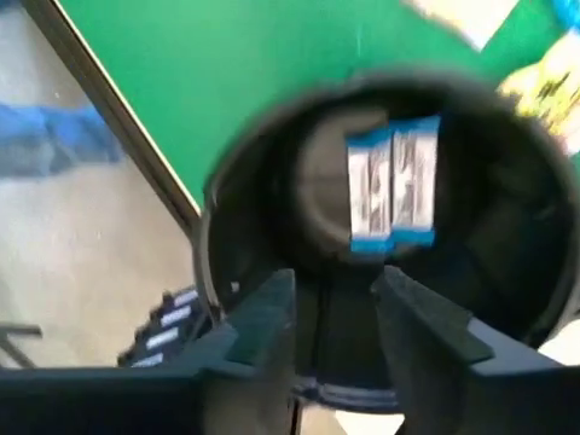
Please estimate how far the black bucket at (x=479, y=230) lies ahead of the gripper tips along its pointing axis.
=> Around 0.151 m forward.
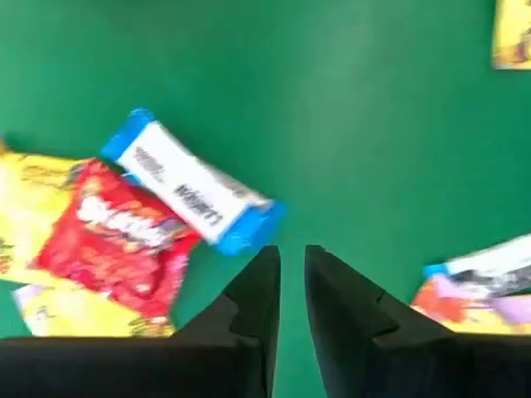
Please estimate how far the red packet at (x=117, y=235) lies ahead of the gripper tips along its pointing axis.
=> Around 0.097 m forward.
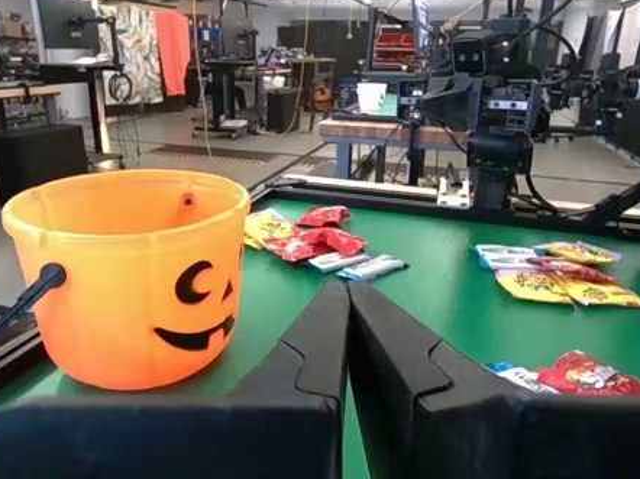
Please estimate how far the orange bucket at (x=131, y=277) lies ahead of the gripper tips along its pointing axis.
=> Around 0.163 m forward.
